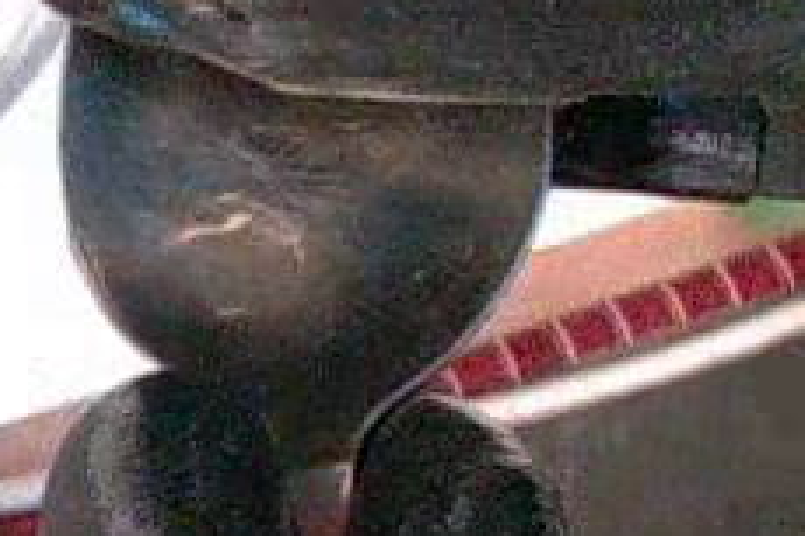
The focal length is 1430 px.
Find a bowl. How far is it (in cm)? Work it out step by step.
Pixel: (281, 239)
Endpoints: (67, 225), (490, 300)
Size in the image = √((490 − 67)² + (300 − 225)²) = 430 px
Real size ≈ 3.4 cm
Depth = focal length × real size / size in the image = 1430 × 3.4 / 430 = 11.3 cm
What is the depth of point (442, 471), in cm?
8.9
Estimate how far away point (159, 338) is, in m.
0.114
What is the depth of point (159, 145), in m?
0.112
